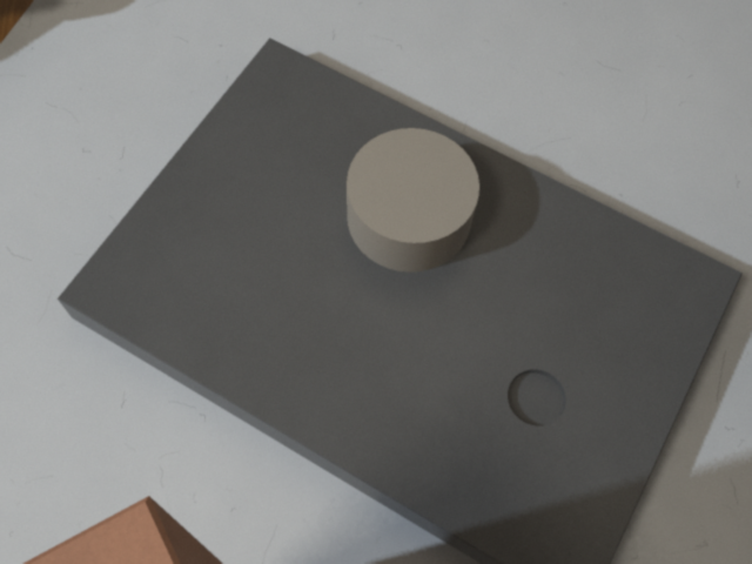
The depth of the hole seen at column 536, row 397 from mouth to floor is 4 millimetres.
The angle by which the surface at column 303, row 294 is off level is 0 deg.
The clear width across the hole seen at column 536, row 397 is 20 millimetres.
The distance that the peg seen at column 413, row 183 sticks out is 23 millimetres.
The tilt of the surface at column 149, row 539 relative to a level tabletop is 0 deg.
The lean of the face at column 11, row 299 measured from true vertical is 90 deg.
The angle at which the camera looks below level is 66 deg.
